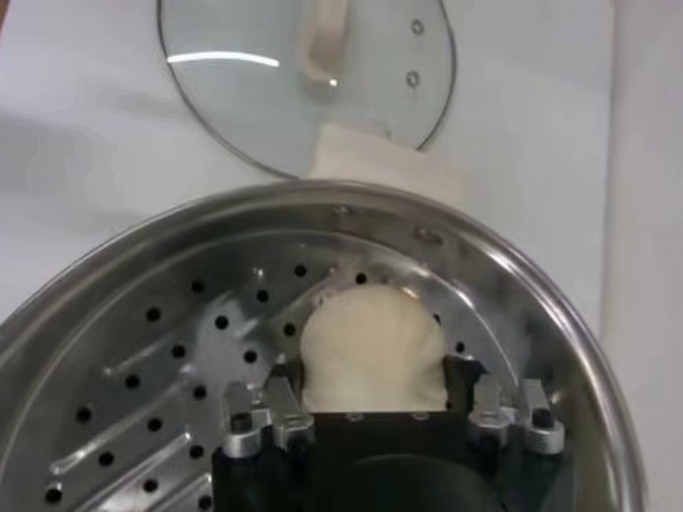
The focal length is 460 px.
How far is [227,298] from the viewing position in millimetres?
246

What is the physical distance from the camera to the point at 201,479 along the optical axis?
0.240 metres

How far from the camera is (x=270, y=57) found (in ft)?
1.385

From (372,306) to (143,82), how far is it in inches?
11.90

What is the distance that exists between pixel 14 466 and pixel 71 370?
1.72 inches

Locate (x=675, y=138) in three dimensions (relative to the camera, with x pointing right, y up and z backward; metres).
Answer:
(0.322, 0.113, -0.424)

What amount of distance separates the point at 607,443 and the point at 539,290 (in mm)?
76

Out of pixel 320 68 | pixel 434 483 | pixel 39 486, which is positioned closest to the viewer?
pixel 434 483

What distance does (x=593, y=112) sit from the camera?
0.484 m

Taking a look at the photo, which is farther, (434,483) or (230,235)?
(230,235)

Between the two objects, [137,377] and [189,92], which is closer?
[137,377]

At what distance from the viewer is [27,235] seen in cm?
35.6

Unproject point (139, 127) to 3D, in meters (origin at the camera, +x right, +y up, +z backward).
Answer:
(-0.169, 0.108, -0.387)

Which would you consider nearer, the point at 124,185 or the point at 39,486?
the point at 39,486

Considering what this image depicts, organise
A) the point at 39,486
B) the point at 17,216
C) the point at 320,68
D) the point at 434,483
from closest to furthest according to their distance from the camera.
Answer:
the point at 434,483, the point at 39,486, the point at 17,216, the point at 320,68

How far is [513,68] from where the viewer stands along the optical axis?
0.470 m

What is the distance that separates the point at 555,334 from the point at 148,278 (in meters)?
0.214

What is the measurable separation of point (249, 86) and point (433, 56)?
18.6 centimetres

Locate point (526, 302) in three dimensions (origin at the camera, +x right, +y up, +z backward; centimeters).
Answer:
(9.8, -2.5, -23.8)

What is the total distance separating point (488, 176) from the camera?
1.460ft

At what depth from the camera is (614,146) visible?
48.4cm

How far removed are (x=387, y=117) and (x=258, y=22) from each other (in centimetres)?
14.8

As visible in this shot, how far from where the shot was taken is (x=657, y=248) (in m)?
0.420
